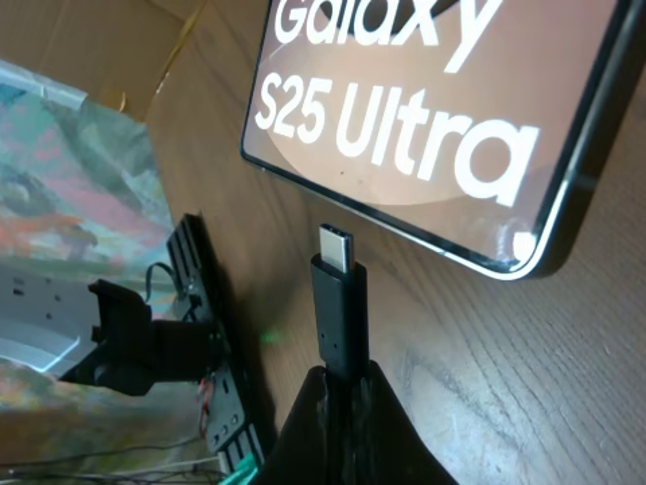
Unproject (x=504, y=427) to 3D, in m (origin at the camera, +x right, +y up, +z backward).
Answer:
(0.113, -0.115, -0.269)

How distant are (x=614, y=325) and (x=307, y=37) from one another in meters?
0.241

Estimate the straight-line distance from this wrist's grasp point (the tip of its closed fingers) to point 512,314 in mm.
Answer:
219

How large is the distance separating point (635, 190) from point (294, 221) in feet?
0.975

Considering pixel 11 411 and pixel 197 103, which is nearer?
pixel 197 103

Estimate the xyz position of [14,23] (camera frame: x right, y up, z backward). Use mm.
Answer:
(-473, 335, -672)

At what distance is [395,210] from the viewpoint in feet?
0.215

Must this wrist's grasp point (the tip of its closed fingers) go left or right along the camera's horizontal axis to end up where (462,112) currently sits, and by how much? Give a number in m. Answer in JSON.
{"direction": "right", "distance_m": 0.017}

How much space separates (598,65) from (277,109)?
60 millimetres

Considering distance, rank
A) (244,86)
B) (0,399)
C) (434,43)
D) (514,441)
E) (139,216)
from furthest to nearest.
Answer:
(0,399) > (139,216) > (244,86) > (514,441) > (434,43)

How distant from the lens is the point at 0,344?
0.304m

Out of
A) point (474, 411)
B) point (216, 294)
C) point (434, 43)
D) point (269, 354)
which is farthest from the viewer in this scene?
point (216, 294)

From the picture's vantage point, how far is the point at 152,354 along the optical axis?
15.79 inches

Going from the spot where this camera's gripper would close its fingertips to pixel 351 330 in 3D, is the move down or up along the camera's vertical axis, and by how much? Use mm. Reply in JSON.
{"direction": "up", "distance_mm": 17}

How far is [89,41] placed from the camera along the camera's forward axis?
2.355ft

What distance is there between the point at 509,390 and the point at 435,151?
25.6 cm

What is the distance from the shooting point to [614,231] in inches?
9.67

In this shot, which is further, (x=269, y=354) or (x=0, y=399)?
(x=0, y=399)

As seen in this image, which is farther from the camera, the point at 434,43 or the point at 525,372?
the point at 525,372

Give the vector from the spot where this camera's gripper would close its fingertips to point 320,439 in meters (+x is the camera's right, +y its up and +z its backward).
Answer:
(-0.002, 0.004, 0.028)

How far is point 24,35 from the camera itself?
0.686 m

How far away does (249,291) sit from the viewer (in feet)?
1.599

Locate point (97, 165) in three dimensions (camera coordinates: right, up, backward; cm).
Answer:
(-45.5, 15.6, -88.8)

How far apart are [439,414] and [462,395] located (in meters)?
0.023

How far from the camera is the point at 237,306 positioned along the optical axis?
1.636 feet

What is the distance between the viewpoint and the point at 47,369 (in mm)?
334

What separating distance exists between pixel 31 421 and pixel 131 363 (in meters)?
1.326
